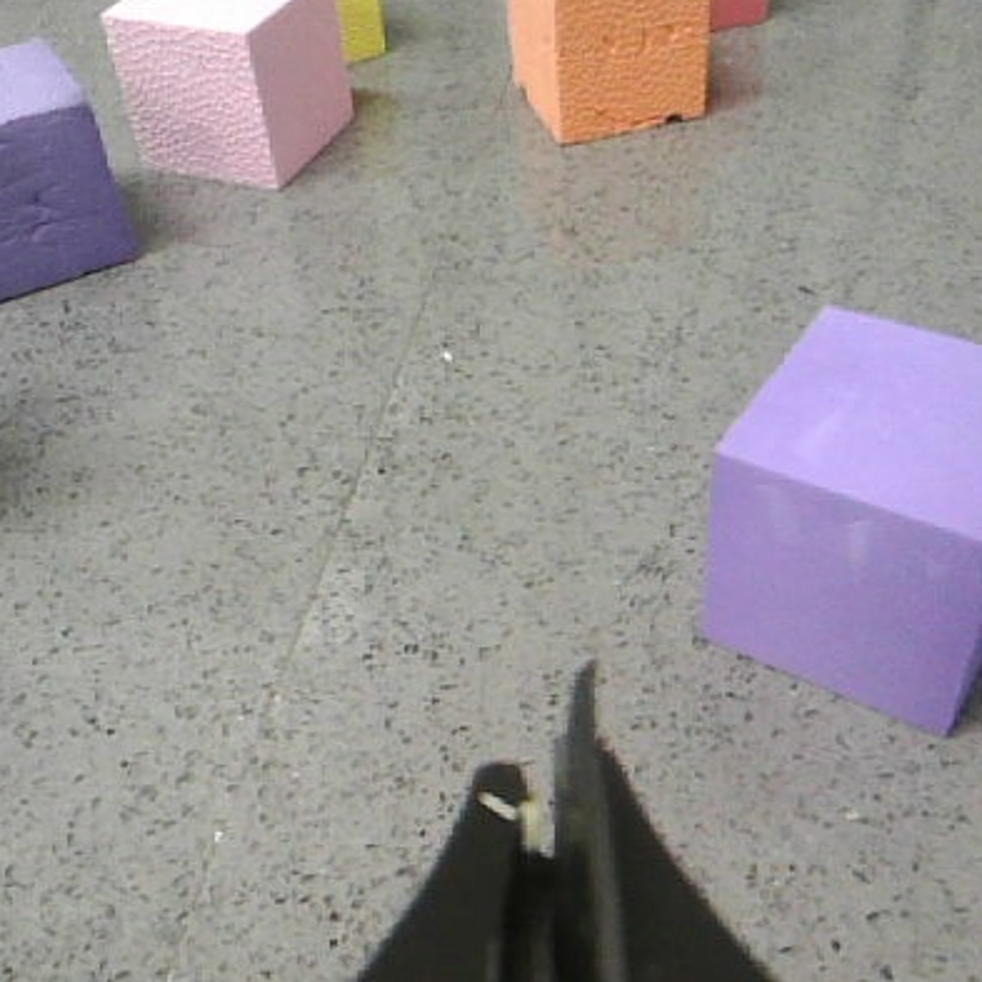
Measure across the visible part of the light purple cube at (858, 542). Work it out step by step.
Real span ≈ 8.2 cm
Edges: (805, 679), (939, 334)
Span in pixels = sqrt((939 - 805)^2 + (679 - 334)^2) = 370 px
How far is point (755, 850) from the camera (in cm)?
25.3
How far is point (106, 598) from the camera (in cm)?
31.4
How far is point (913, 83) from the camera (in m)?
0.497
